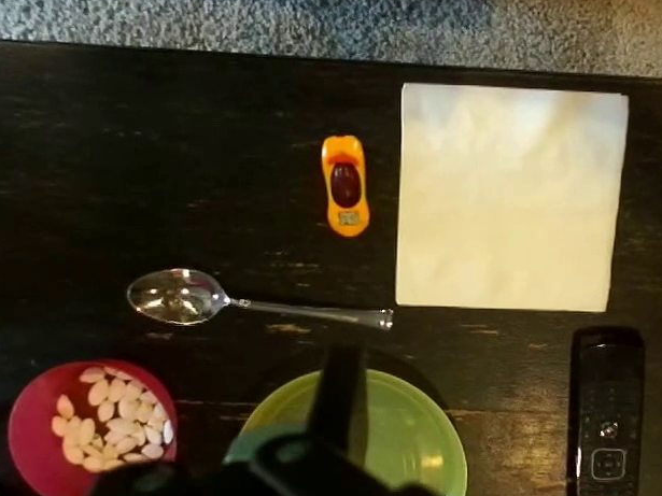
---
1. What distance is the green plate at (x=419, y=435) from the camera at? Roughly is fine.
25 inches.
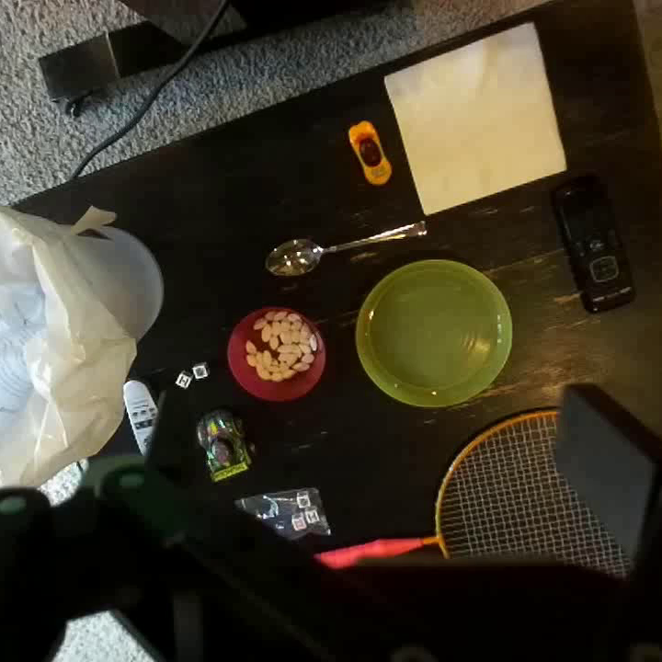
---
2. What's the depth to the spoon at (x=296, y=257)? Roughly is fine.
33 inches.
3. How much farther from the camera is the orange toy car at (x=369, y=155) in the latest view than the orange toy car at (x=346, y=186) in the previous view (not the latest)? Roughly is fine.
8 inches.
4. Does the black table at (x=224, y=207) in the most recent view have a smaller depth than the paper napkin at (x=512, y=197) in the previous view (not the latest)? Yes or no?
No.
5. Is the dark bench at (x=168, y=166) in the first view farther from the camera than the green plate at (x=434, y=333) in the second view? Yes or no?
No.
